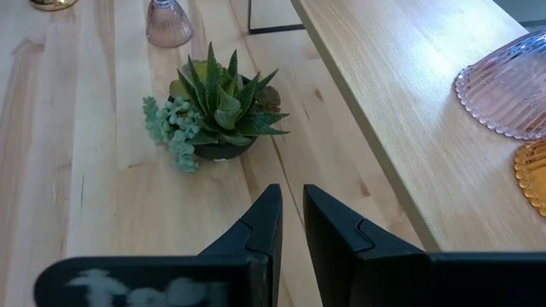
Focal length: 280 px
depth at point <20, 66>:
14.2 inches.
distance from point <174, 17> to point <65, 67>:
6.3 inches.
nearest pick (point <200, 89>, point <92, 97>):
Point <200, 89>.
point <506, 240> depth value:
5.7 inches.
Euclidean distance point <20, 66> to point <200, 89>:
11.8 inches.
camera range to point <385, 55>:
8.4 inches.
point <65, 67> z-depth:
14.4 inches.
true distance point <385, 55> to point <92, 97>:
13.4 inches.
